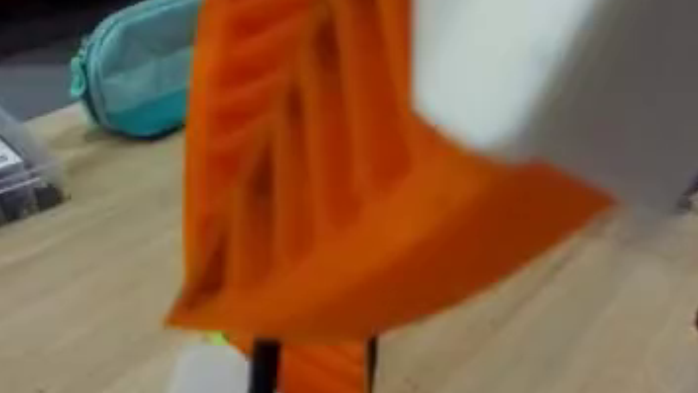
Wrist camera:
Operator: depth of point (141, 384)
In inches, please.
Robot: 15.1 inches.
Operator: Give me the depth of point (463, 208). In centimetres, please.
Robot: 7.9 centimetres.
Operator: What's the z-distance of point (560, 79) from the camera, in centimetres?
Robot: 6.8 centimetres.
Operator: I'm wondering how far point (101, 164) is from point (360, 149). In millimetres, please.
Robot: 527 millimetres.
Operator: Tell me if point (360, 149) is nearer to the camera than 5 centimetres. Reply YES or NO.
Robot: NO.
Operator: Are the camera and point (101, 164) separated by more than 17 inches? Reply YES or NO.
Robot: YES.
